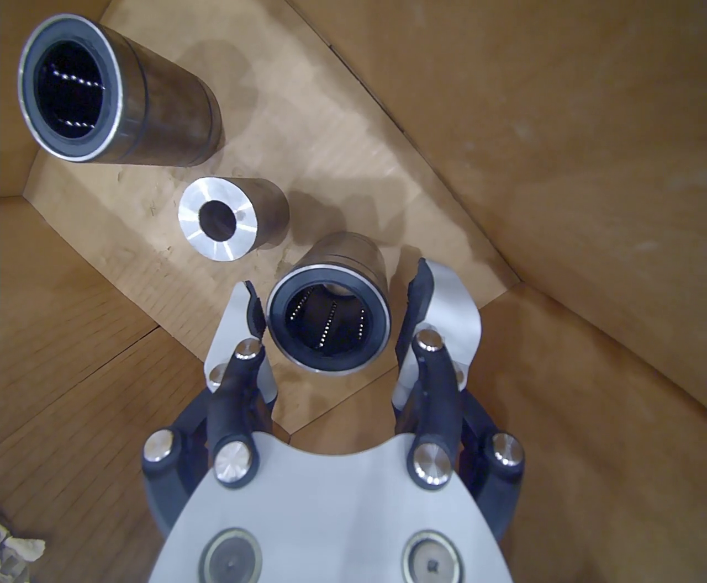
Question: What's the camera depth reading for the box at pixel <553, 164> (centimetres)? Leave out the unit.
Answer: 5.4

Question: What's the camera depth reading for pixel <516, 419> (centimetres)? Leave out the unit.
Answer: 10.1

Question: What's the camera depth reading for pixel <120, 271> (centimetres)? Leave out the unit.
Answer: 18.9

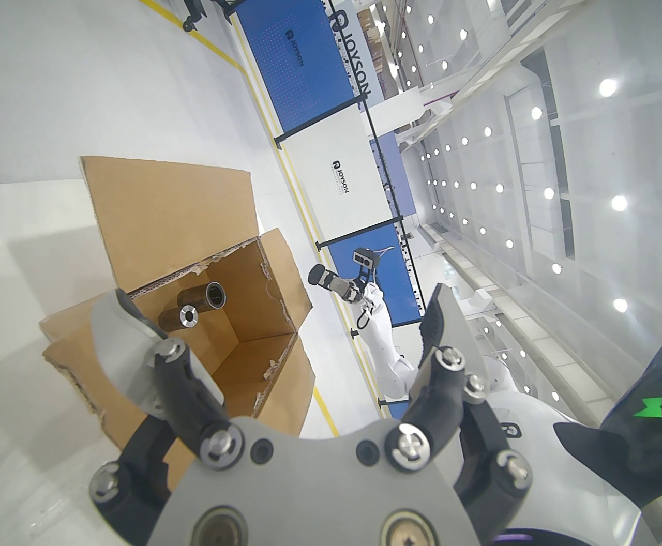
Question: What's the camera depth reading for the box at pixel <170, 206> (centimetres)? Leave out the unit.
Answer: 26.9

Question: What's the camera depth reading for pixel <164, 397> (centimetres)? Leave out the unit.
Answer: 7.2

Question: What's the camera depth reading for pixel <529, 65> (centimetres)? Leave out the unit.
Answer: 427.9

